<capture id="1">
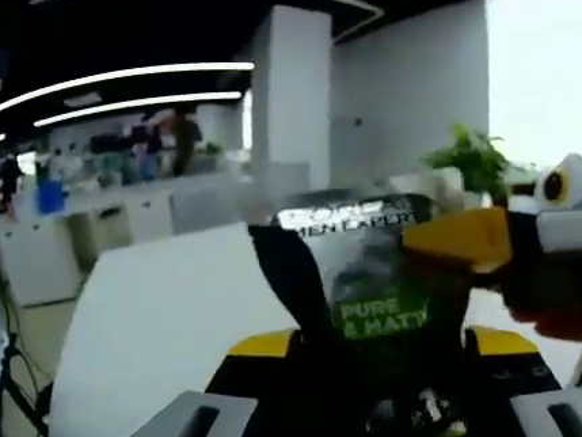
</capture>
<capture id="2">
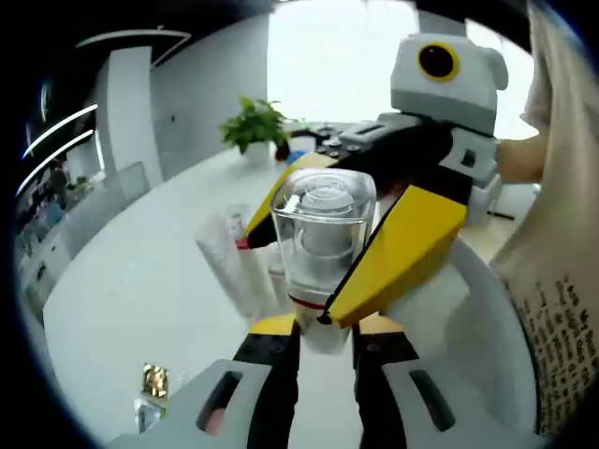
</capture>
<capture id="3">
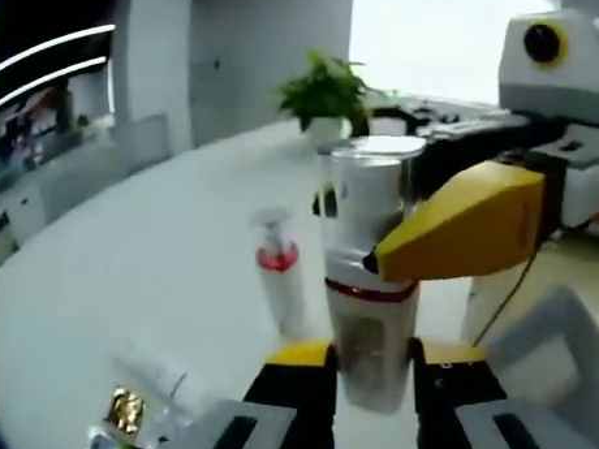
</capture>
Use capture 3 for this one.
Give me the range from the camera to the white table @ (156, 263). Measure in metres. The depth is 0.49 m.
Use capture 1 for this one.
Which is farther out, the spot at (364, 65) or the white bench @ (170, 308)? The farther one is the spot at (364, 65).
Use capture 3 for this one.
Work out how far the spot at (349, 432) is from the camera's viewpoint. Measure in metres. 0.22 m or so.
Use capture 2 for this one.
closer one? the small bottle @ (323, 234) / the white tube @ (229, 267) The nearer one is the small bottle.
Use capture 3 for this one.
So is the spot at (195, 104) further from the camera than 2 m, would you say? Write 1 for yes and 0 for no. 1
